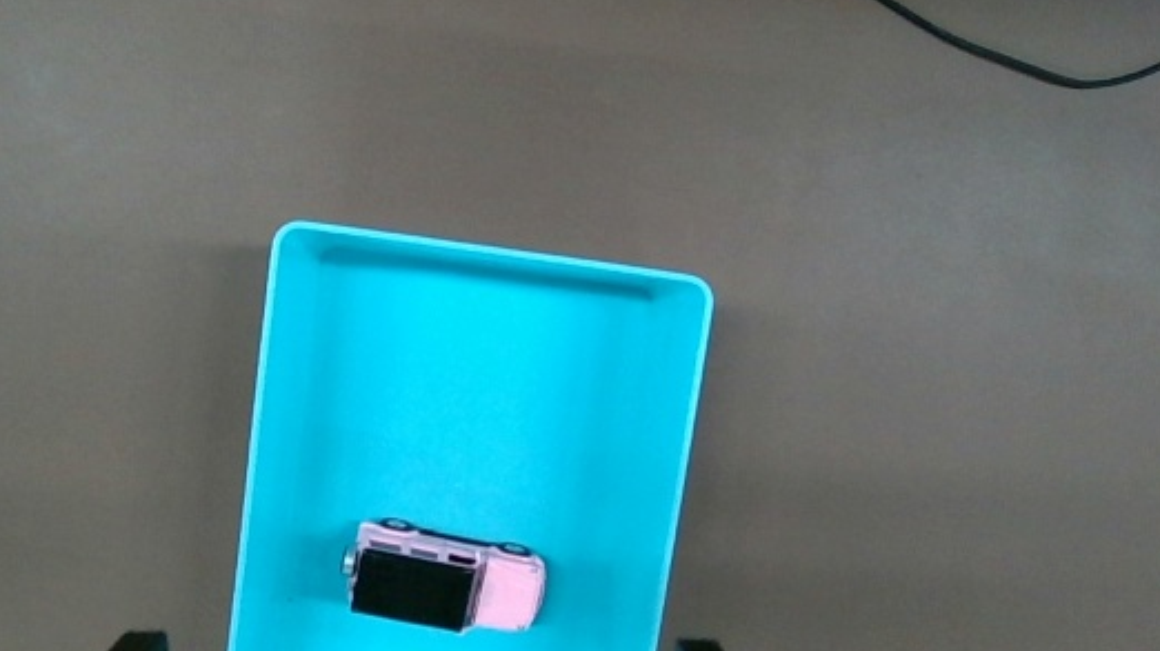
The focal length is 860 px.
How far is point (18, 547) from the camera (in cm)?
56.7
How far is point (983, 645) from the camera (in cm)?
58.5
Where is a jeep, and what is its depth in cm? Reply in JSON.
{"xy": [447, 585], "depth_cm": 52.6}
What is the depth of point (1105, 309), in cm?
57.2
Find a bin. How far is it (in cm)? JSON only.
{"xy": [481, 394], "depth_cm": 56.4}
